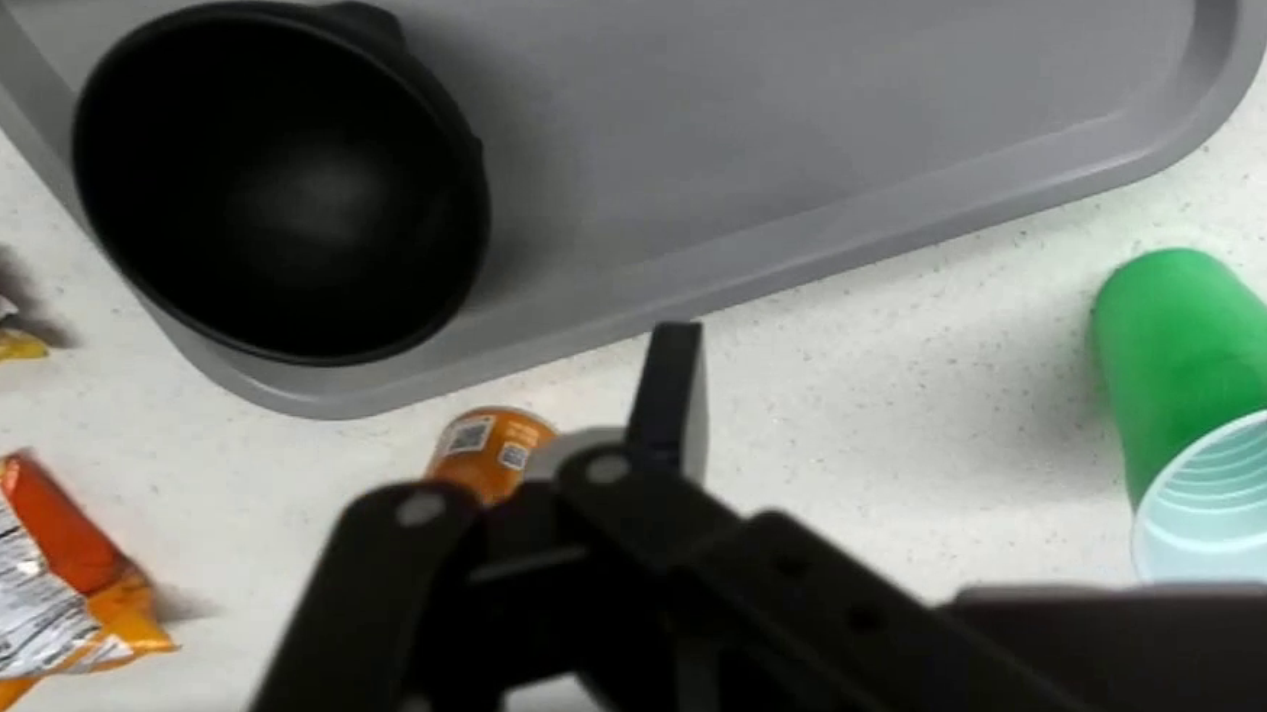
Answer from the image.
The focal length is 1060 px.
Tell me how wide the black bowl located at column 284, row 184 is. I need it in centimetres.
12.2 centimetres
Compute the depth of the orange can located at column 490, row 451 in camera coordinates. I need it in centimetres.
41.6 centimetres
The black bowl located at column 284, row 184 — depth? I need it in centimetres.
36.7 centimetres
